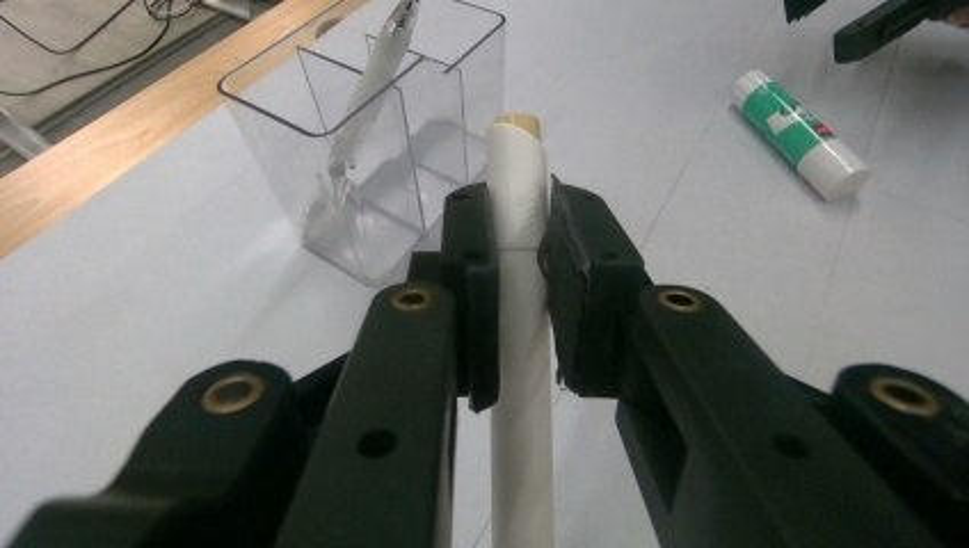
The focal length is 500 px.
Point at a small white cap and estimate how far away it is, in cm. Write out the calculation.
Pixel: (833, 167)
Opposite edges: (813, 148), (855, 190)
Apparent span = sqrt((855 - 813)**2 + (190 - 148)**2) = 59 px
Actual span ~ 3.3 cm
Depth = focal length * actual span / apparent span = 500 * 3.3 / 59 = 28.0 cm
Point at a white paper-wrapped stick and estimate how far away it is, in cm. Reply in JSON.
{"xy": [522, 510], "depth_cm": 9.6}
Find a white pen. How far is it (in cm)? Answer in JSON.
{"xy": [394, 35], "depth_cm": 17.9}
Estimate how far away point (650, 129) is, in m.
0.322
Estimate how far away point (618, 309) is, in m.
0.084
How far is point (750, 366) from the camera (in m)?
0.064
